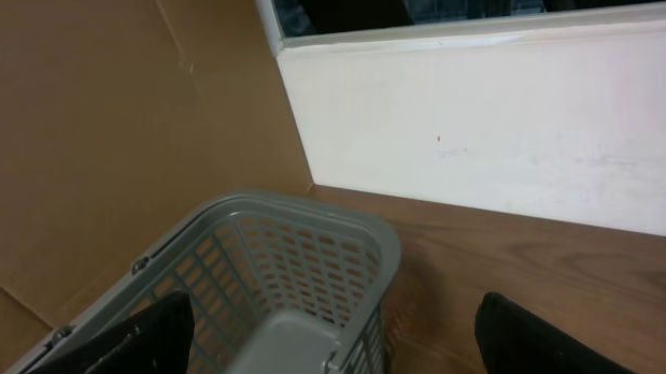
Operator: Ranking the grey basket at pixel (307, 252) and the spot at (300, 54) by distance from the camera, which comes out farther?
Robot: The spot at (300, 54).
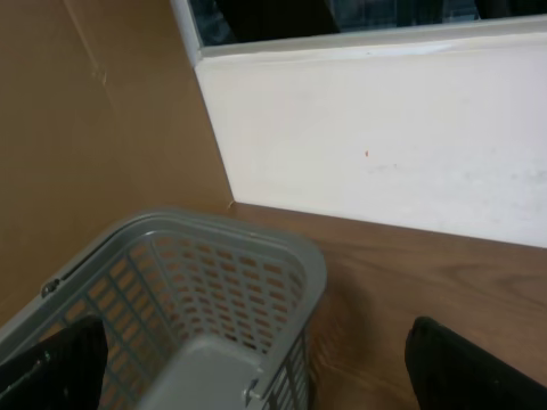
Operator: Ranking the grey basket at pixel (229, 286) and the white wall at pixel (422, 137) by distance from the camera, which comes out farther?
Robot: The white wall.
